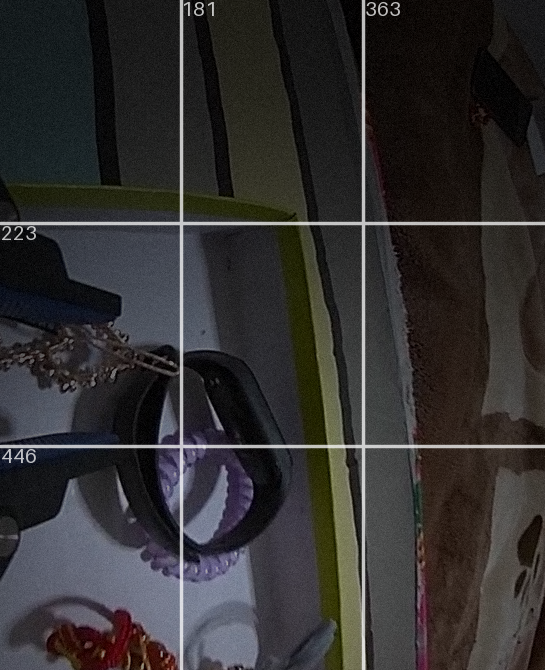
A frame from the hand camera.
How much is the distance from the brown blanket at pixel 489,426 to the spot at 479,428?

About 3.5 cm.

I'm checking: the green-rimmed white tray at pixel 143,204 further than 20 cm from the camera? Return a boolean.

False

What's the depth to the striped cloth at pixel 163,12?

About 18.0 cm.

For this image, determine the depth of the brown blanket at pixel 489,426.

About 56.4 cm.

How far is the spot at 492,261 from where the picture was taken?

About 60.9 cm.

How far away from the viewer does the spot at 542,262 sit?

About 74.0 cm.

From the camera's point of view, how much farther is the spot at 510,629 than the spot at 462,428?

About 11.2 cm.

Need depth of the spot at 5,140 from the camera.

About 13.4 cm.

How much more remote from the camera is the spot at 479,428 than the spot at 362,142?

About 26.7 cm.

